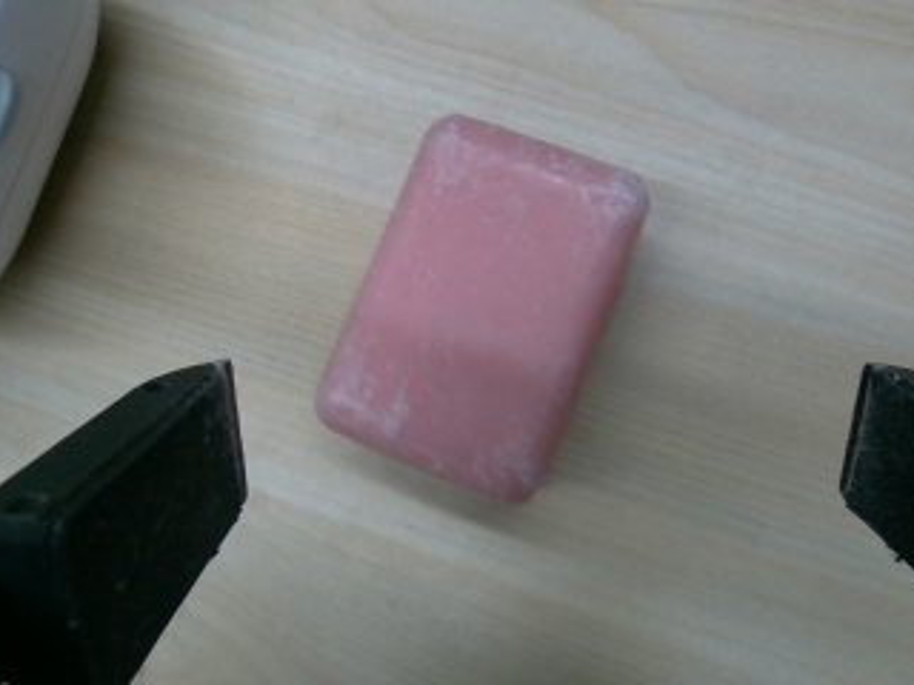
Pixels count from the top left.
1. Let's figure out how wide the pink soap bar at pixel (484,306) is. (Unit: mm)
51 mm
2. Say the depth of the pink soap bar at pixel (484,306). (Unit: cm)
13.1 cm
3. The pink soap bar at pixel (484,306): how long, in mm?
74 mm
